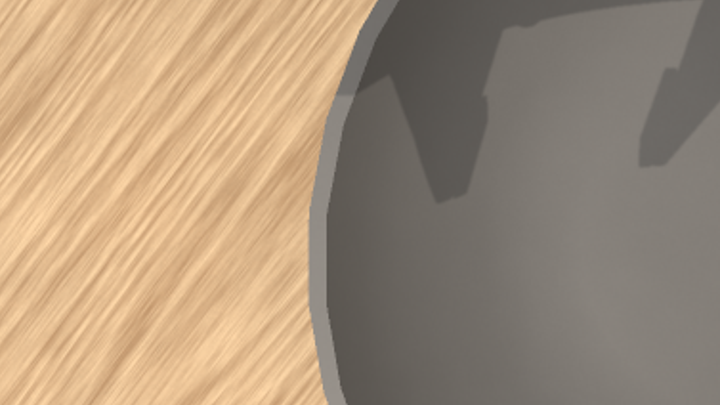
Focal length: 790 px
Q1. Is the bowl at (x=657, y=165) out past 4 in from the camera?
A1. Yes

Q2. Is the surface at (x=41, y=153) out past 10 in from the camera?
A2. No

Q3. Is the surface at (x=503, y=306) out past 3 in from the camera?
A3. Yes

